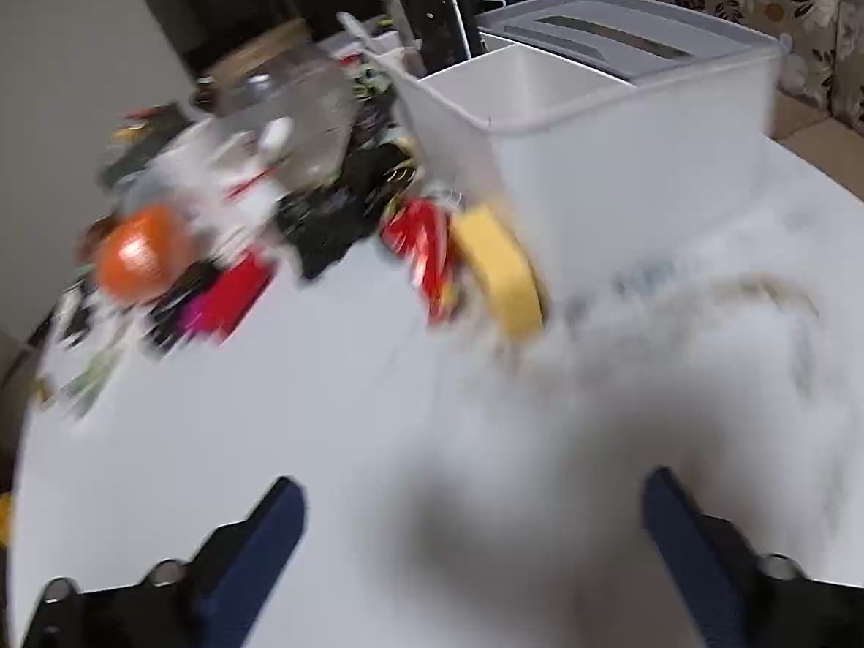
In a camera frame with z pointing forward, is the z-offset from the yellow block near (498, 264) to the orange ball positive or negative? Return JSON. Answer: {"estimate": "positive"}
Sweeping the yellow block near (498, 264) farther from the orange ball: fingers go on which side of the yellow block near (498, 264), right or left, in the camera view? Return JSON. Answer: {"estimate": "left"}
Considering only the yellow block near (498, 264) and the orange ball, is the yellow block near (498, 264) in the foreground or the background? Return JSON. Answer: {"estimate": "the foreground"}
To increase the gap between the orange ball and the yellow block near (498, 264) by moving only the orange ball, do I sweep it left or right in the image? Return JSON. Answer: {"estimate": "left"}
